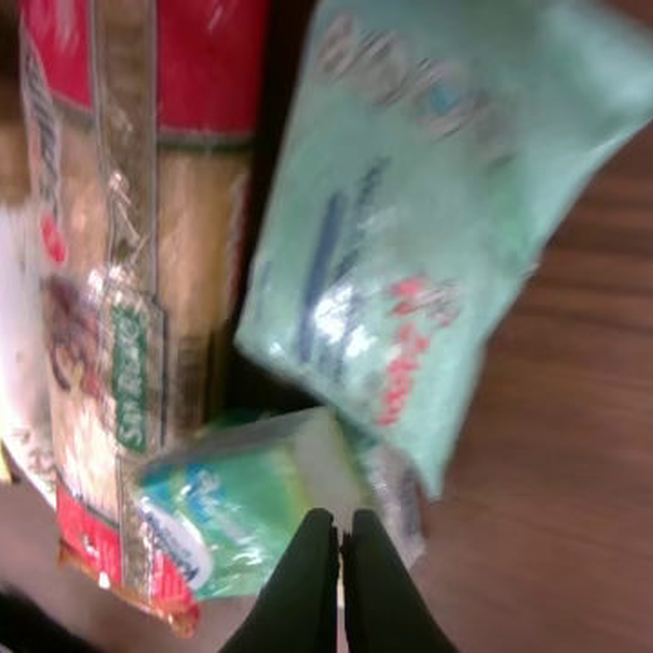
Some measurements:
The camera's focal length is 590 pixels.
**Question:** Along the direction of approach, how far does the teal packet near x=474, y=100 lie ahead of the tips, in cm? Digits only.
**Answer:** 4.7

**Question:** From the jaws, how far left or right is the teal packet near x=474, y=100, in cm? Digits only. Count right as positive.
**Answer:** 2.6

